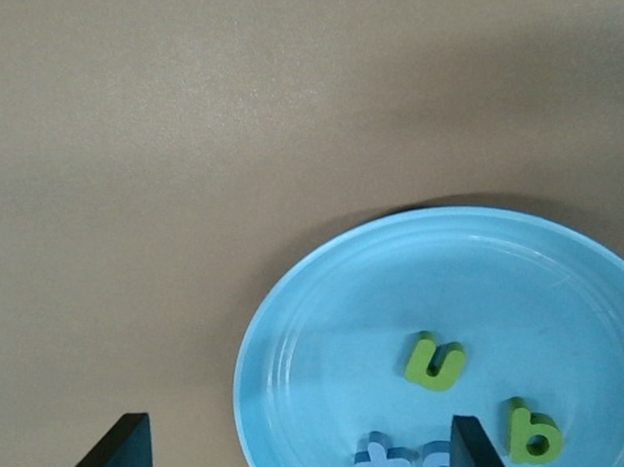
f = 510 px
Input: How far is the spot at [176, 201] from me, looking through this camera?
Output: About 9.6 inches.
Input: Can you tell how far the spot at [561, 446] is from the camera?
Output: About 9.1 inches.
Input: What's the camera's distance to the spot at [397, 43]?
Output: About 8.2 inches.
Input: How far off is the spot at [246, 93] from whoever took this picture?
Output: About 8.8 inches.
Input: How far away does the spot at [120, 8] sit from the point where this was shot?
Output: About 8.8 inches.
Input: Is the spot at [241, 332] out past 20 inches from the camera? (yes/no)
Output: No.
